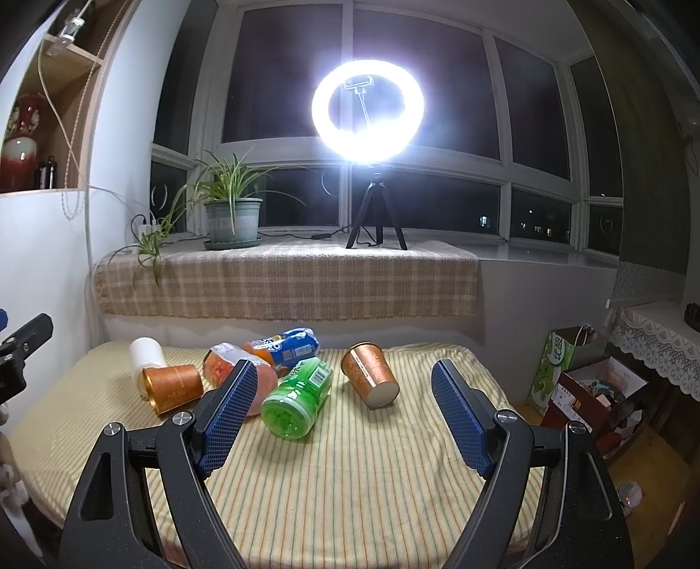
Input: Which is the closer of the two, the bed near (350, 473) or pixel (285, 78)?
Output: The bed near (350, 473)
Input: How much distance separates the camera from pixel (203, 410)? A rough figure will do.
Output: Approximately 8 centimetres
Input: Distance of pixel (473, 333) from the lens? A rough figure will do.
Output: Approximately 57 centimetres
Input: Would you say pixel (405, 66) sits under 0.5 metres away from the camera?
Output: Nope
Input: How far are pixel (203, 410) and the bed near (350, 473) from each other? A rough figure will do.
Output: Approximately 23 centimetres
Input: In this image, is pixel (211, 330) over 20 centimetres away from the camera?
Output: Yep
